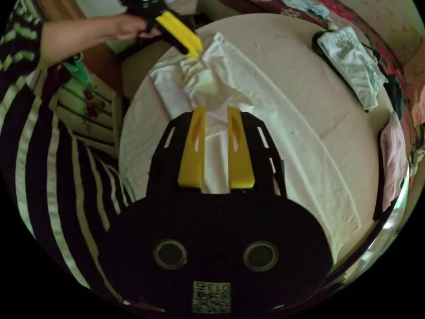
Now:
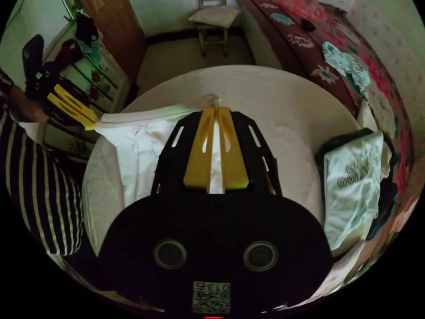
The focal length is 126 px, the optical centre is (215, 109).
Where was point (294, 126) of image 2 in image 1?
[287, 37]
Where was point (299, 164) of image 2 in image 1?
[306, 55]
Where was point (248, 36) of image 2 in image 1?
[212, 17]
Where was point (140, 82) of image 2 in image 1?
[128, 94]
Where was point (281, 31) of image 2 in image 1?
out of view
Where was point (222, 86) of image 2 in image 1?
[224, 29]
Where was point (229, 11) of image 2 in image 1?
[190, 1]
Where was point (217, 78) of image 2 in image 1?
[218, 27]
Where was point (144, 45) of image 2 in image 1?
[118, 62]
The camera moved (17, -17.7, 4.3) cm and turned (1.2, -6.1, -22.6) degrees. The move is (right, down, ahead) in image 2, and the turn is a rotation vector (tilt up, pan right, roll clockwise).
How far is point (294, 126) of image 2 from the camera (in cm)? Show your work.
Same point in image 1: (287, 37)
Lens distortion: too large to triangulate
Depth by eye ≈ 30.9 cm
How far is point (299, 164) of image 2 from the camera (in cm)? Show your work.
Same point in image 1: (306, 55)
Lens distortion: too large to triangulate
Depth by eye ≈ 26.3 cm
